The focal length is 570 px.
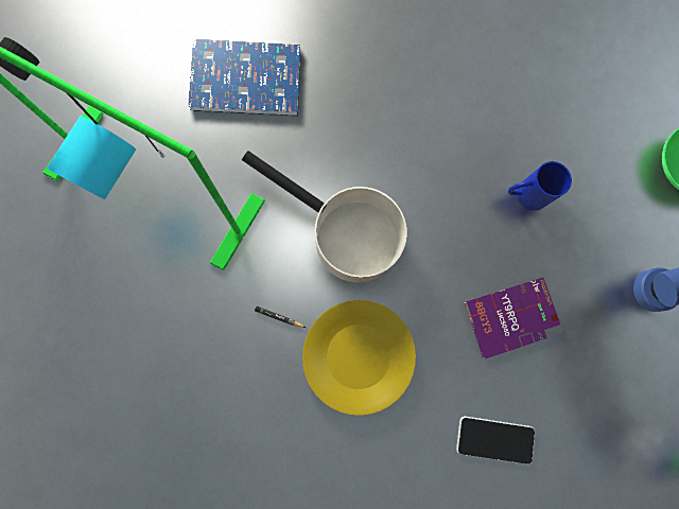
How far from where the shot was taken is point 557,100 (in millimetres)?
1213

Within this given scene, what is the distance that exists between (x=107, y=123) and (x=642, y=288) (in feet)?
3.663

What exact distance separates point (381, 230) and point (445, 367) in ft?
0.973

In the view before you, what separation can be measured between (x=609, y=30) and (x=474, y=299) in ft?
2.271

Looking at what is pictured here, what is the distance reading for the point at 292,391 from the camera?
42.65 inches

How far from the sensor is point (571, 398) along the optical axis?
110.2 centimetres

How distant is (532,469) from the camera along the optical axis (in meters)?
1.075

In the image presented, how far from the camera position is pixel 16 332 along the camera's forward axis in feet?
3.553

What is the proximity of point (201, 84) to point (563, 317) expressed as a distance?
868 millimetres

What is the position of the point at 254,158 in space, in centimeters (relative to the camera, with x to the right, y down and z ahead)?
(-15.3, -17.2, 103.3)

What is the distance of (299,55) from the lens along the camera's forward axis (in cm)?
118.3

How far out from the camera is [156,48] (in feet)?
3.916

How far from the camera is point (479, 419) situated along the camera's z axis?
3.544 feet

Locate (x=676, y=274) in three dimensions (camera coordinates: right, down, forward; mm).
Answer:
(627, 37, 1033)

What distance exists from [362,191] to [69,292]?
58.2 cm

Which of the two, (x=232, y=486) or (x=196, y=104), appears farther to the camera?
(x=196, y=104)

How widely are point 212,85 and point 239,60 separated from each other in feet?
0.246

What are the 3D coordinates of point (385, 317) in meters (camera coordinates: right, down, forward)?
(0.089, 0.122, 1.098)

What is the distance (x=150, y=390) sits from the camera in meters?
1.074
